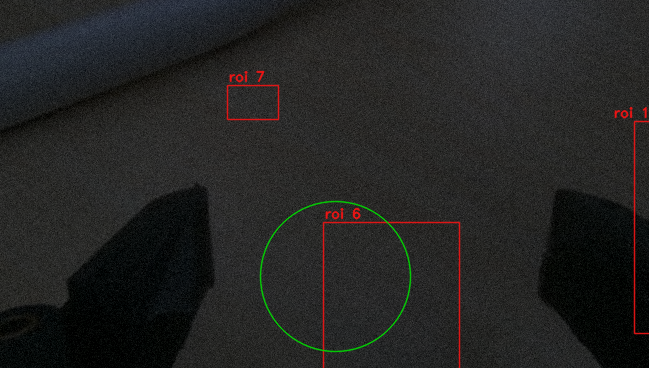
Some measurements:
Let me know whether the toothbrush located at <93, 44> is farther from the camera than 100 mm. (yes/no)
yes
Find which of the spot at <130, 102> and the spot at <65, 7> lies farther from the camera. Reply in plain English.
The spot at <65, 7> is the farther one.
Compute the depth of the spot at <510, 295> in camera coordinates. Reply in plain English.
Approximately 135 mm.
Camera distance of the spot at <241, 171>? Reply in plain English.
Estimated at 155 mm.
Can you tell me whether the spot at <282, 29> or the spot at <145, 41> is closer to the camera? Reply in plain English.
The spot at <145, 41> is nearer the lens.
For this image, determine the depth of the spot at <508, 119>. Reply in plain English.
Around 170 mm.
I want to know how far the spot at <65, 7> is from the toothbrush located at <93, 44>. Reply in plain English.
Approximately 52 mm.
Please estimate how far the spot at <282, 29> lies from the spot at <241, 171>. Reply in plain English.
About 71 mm.
